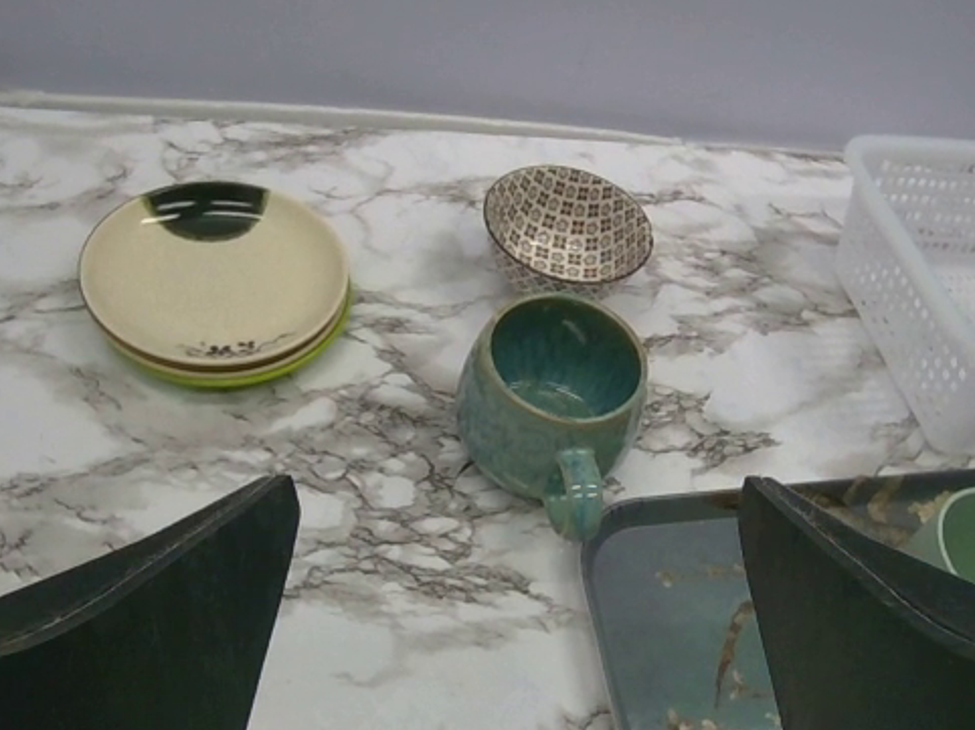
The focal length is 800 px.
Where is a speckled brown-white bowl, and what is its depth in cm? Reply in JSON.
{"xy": [569, 231], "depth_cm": 58.6}
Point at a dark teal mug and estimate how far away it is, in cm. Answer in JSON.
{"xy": [555, 373], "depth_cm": 49.4}
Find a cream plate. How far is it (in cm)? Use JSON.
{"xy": [205, 276], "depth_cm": 49.1}
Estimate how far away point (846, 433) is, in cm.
55.0
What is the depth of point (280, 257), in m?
0.509
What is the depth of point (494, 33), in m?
0.636
